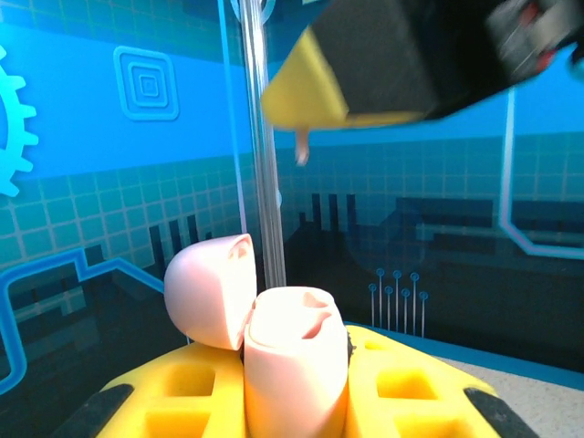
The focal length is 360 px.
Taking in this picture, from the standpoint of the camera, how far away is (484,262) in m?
0.656

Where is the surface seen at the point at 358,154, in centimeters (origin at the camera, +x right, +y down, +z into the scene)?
(13.8, -13.3, 74.2)

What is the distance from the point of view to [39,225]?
47.5cm

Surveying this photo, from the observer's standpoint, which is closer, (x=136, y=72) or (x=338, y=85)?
(x=338, y=85)

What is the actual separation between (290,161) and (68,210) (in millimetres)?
470

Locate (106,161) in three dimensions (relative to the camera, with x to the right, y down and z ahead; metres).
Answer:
(-0.288, -0.088, 0.548)

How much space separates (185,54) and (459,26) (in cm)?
64.5

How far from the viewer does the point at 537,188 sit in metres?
0.586

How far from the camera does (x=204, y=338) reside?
7.1 cm

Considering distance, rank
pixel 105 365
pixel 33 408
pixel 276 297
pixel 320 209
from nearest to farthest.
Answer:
pixel 276 297 → pixel 33 408 → pixel 105 365 → pixel 320 209

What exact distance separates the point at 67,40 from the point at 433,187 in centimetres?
64.1

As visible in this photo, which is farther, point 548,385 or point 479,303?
point 479,303

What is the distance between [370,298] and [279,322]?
0.771 meters

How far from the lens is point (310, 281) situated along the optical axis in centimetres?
88.1

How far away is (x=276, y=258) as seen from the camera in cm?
89.5

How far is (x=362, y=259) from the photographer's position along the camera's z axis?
2.591 feet

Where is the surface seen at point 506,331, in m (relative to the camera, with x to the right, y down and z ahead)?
(0.404, 0.213, 0.661)

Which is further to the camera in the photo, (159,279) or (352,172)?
(352,172)

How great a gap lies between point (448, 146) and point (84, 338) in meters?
0.685

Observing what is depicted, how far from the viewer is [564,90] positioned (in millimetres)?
540

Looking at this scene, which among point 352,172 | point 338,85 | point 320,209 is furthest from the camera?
point 320,209

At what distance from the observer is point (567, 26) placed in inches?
4.02

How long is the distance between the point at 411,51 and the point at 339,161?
64.7cm
